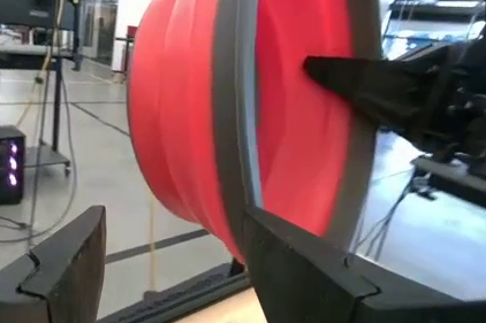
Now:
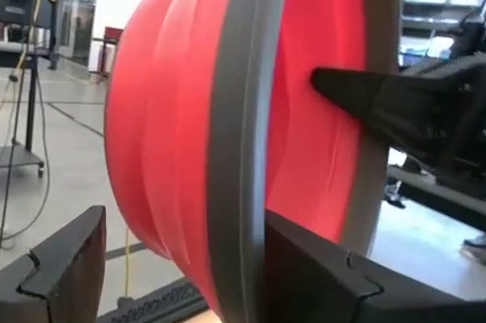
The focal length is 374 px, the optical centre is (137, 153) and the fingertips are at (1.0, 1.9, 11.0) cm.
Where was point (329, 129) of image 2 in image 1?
[323, 113]
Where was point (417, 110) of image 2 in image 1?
[397, 92]
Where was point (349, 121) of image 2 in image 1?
[340, 105]
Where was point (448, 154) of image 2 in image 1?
[417, 128]
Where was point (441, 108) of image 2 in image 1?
[417, 88]
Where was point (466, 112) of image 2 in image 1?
[432, 90]
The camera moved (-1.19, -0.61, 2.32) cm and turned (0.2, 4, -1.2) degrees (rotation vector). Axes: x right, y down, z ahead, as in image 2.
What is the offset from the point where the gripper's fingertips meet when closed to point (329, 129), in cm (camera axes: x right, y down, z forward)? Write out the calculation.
In image 1: (323, 113)
Lens distortion: small
With the camera's turn undone = (323, 113) rotated by (-0.2, -4, 1.2) degrees = (292, 119)
Parallax in x = 292 − 329 = -37 px
Pixels from centre = 292 − 137 = 155 px
Depth = (focal length × move right − pixels from centre × move ahead) ÷ parallax = (374 × (-1.19) − 155 × 2.32) ÷ (-37) = (-445.06 − 359.6) ÷ (-37) = -804.66 ÷ (-37) = 21.7 cm
Right of the camera = (x − centre x) × depth ÷ focal length = (329 − 137) × 21.7 ÷ 374 = 11.1 cm
Down from the camera = (y − centre y) × depth ÷ focal length = (129 − 153) × 21.7 ÷ 374 = -1.4 cm
From the fingertips = (right, down, depth) − fingertips = (11.1, -1.4, 21.7) − (1.0, 1.9, 11.0) = (10.1, -3.3, 10.7) cm
Between the fingers? no
